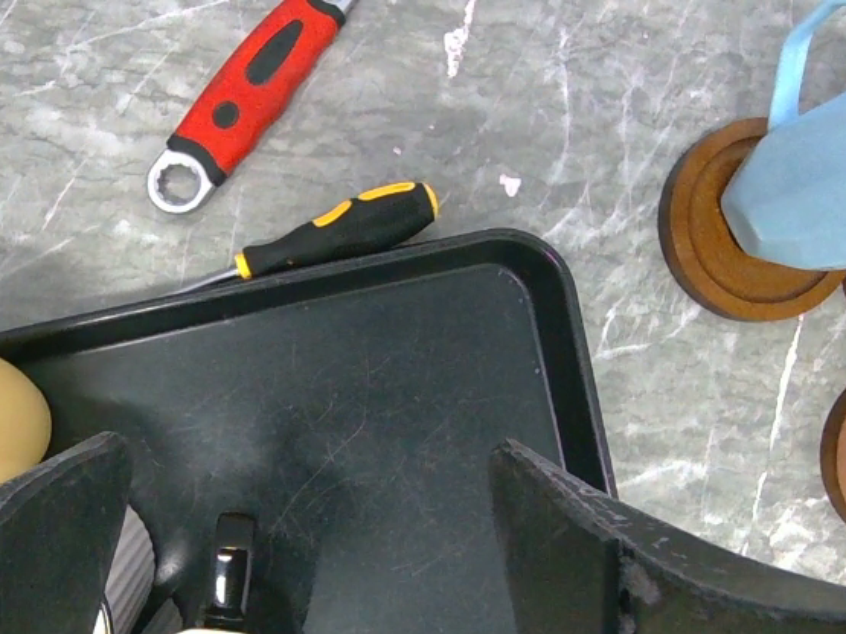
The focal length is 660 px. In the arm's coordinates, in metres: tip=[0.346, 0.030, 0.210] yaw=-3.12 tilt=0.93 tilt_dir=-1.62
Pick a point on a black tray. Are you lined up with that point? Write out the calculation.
Black tray: pixel (314, 392)
Spot straight below the gripper: (288, 418)
Error right in the picture ≈ 0.013 m
Error up in the picture ≈ 0.014 m
Picture right, in the arm's axes = (cos(yaw), sin(yaw)) = (cos(-3.12), sin(-3.12)) = (-1.000, -0.022)
Picture up, in the arm's axes = (-sin(yaw), cos(yaw)) = (0.022, -1.000)
Move = error right × picture right + error up × picture up = 0.013 × (-1.000, -0.022) + 0.014 × (0.022, -1.000) = (-0.013, -0.014) m
New position = tip + move = (0.346, 0.030) + (-0.013, -0.014) = (0.333, 0.016) m
Distance to move = √((-0.013)² + (-0.014)²) = 0.019 m
Lined up (within 0.02 m)? 0.019 < 0.02, so yes
